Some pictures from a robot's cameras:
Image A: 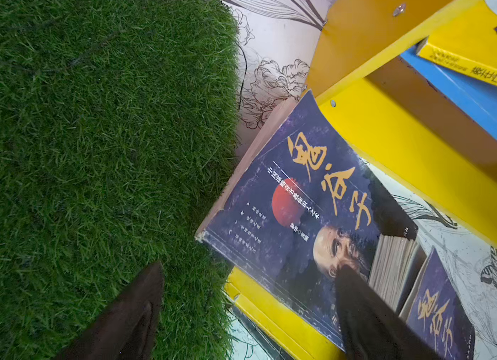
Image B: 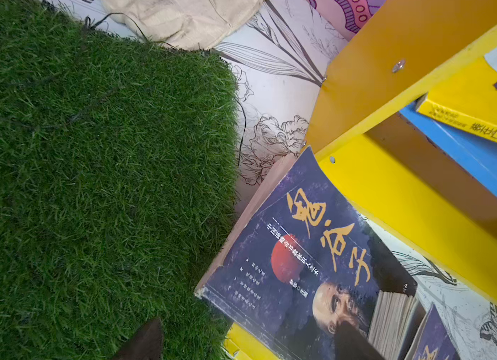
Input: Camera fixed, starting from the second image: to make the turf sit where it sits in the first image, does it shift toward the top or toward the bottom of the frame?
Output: toward the top
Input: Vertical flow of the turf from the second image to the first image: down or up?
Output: up
